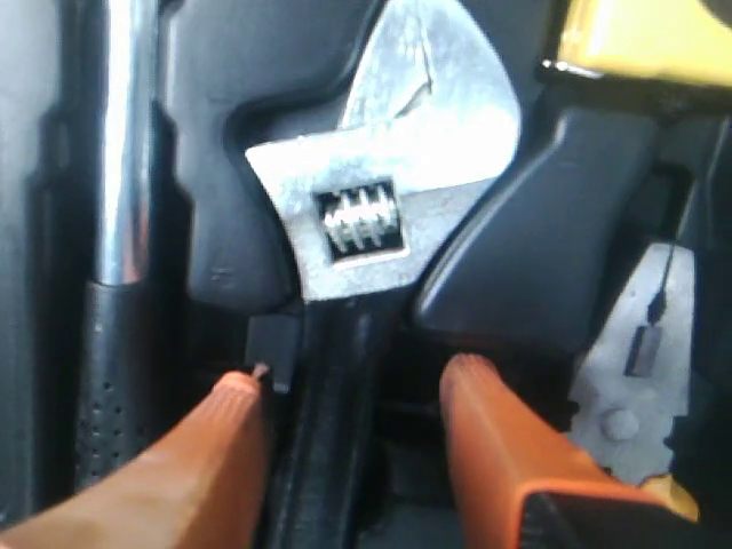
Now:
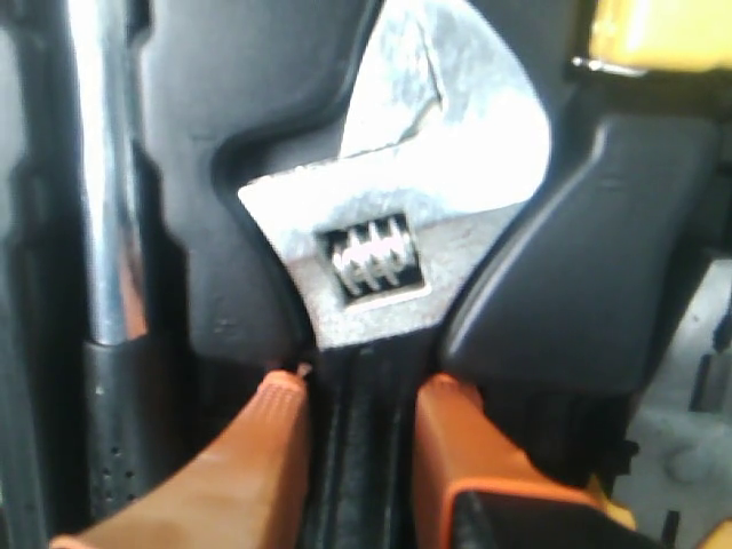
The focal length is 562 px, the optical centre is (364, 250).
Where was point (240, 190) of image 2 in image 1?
[248, 151]
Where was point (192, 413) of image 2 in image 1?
[187, 358]
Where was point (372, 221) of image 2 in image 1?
[362, 187]
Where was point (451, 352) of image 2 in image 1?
[422, 309]
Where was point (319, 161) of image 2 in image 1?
[320, 132]
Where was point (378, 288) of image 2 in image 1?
[363, 248]
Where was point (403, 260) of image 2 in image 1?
[387, 224]
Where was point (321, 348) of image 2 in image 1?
[307, 300]
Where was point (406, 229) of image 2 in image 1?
[392, 196]
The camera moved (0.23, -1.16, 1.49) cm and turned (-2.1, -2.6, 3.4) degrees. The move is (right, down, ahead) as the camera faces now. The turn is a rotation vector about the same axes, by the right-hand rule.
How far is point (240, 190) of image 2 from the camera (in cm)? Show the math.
In image 1: (248, 151)
Lens distortion: small
Without the rotation = (248, 151) rotated by (2.1, 2.6, -3.4) degrees = (267, 137)
Parallax in y = 137 - 190 = -53 px
Pixels from centre = 137 - 250 = -113 px
Depth = (focal length * move down - pixels from centre * move ahead) / parallax = (562 * (-1.16) - (-113) * 1.49) / (-53) = (-651.92 - (-168.37)) / (-53) = -483.55 / (-53) = 9.1 cm
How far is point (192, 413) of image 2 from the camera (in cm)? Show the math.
In image 1: (187, 358)
Lens distortion: small
Without the rotation = (187, 358) rotated by (2.1, 2.6, -3.4) degrees = (222, 345)
Parallax in y = 345 - 413 = -68 px
Pixels from centre = 345 - 250 = 95 px
Depth = (focal length * move down - pixels from centre * move ahead) / parallax = (562 * (-1.16) - 95 * 1.49) / (-68) = (-651.92 - 141.55) / (-68) = -793.47 / (-68) = 11.7 cm
